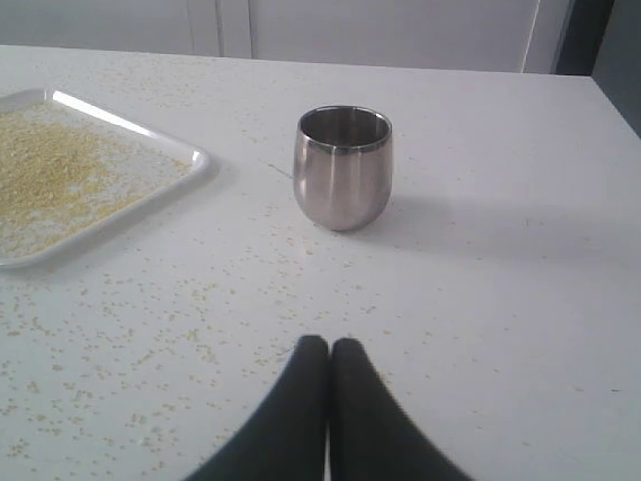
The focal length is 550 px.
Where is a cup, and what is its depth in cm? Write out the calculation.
Position in the image: (343, 158)
Opposite edges: (343, 106), (343, 230)
Size in the image = 230 - 106 = 124 px
True size ~ 9.8 cm
Depth = focal length * true size / size in the image = 550 * 9.8 / 124 = 43.5 cm
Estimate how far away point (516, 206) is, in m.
0.482
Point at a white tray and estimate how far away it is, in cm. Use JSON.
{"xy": [157, 161], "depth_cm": 53.2}
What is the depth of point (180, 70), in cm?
72.4
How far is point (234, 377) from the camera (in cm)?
33.6
